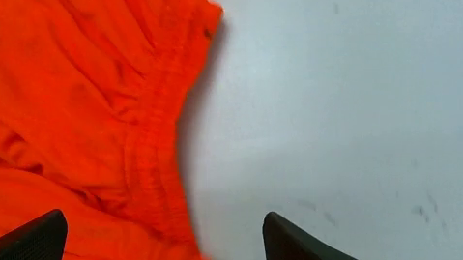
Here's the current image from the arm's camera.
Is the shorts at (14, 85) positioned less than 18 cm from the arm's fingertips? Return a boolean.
false

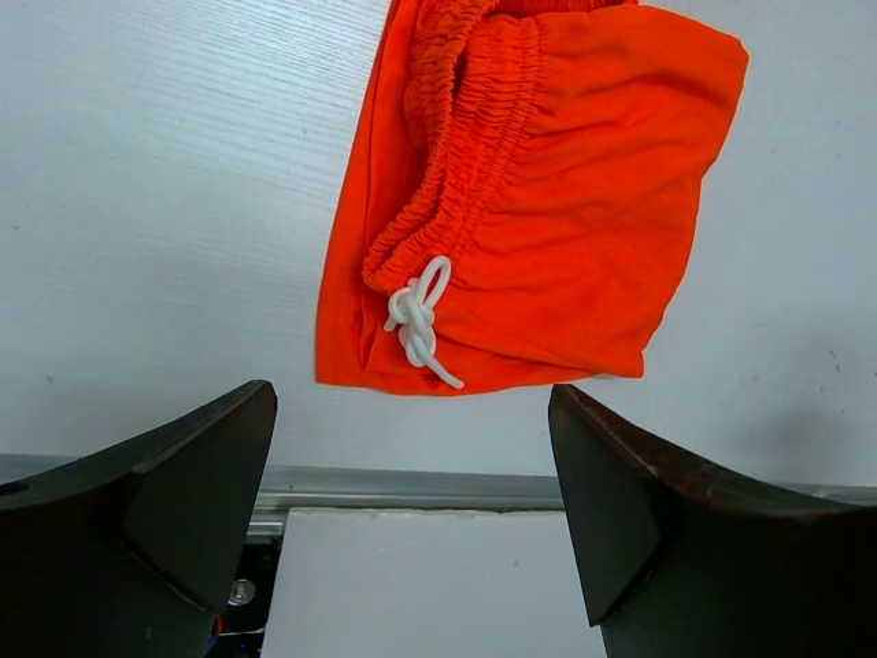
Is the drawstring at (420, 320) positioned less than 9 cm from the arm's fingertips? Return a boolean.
false

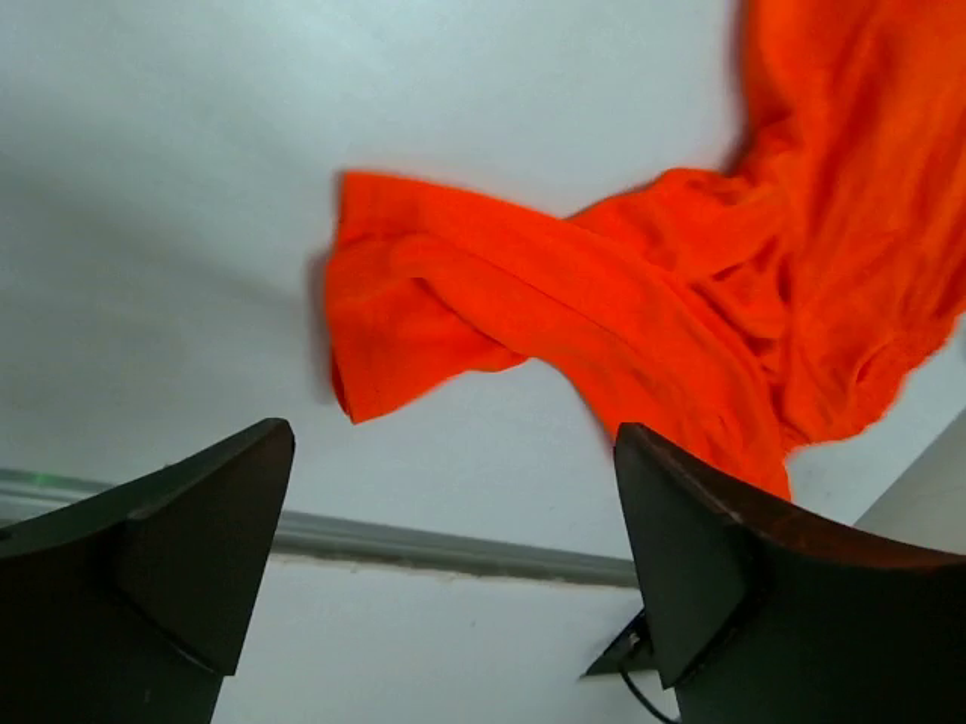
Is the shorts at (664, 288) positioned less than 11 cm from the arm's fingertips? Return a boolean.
false

